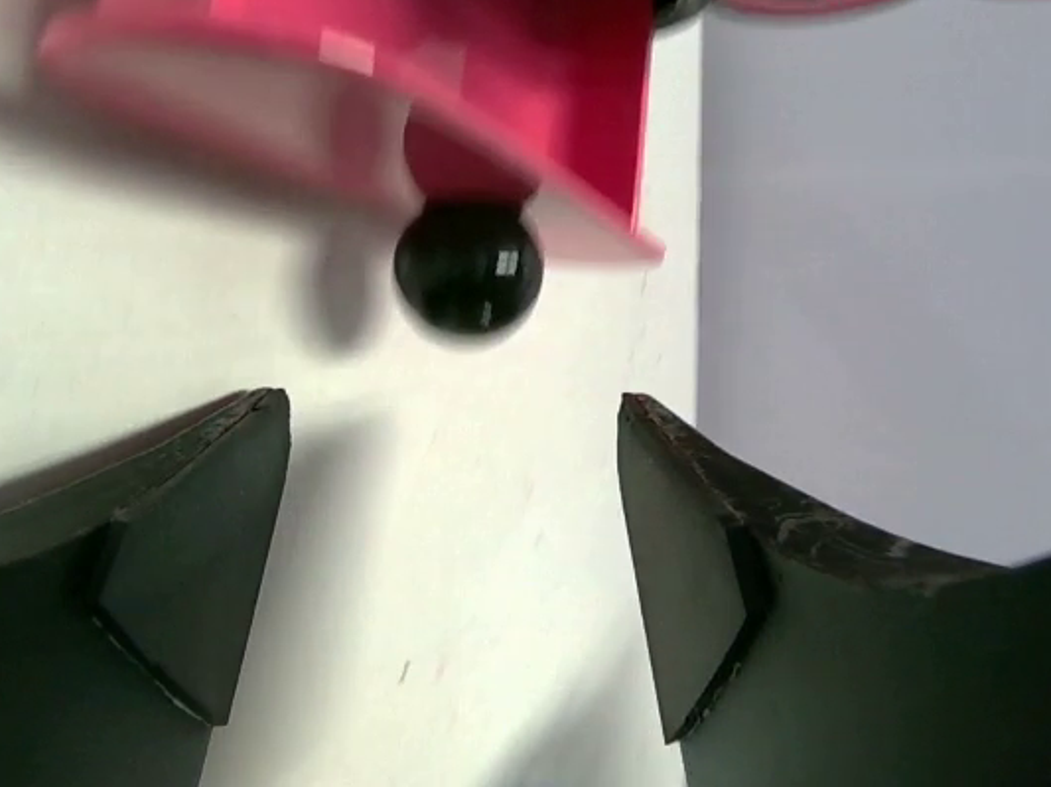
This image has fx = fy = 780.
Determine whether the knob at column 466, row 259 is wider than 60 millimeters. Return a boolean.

false

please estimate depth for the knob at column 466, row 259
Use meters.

Around 0.150 meters.

